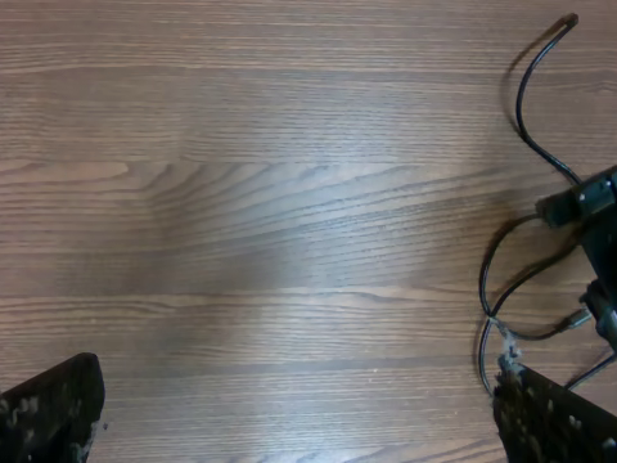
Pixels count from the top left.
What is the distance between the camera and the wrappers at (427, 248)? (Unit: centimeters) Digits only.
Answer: can't see any wrappers
How far is it from the spot at pixel (242, 340) over to the tabletop at (214, 193)? (Unit: centimeters) Digits only.
Answer: 14.3
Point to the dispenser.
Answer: not in frame
